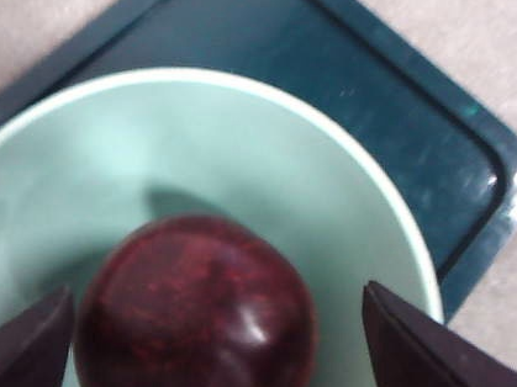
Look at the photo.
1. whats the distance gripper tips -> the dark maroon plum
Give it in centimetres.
1.1 cm
